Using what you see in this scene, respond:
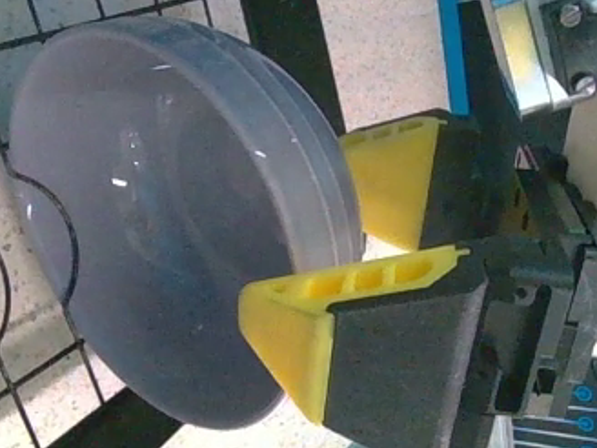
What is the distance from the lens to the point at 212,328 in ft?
0.965

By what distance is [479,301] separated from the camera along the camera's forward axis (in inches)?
6.53

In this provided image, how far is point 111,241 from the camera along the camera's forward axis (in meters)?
0.312

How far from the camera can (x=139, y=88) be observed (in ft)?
0.912

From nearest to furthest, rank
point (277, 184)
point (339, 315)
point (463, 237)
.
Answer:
point (339, 315), point (277, 184), point (463, 237)

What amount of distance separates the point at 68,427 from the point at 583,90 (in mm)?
272

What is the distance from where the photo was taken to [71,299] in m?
0.313

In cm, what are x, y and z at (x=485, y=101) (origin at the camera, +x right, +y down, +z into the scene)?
(19.4, -12.7, 73.3)

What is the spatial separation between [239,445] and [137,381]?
158 mm

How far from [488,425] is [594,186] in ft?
0.250

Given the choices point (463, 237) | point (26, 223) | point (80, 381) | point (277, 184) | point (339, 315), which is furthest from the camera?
point (80, 381)

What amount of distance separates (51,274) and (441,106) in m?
0.455

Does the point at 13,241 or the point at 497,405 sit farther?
the point at 13,241

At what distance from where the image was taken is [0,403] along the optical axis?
1.008ft

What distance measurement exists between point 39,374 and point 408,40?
43.0cm

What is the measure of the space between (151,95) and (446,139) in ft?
0.384

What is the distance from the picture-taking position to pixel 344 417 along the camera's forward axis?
0.183m

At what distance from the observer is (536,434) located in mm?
802

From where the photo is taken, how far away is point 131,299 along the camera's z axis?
310mm

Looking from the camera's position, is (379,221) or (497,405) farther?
(379,221)

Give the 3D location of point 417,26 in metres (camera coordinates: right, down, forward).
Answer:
(0.107, -0.177, 0.635)

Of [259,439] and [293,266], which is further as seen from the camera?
[259,439]

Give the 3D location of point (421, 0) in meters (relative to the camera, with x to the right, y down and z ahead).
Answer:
(0.111, -0.201, 0.638)
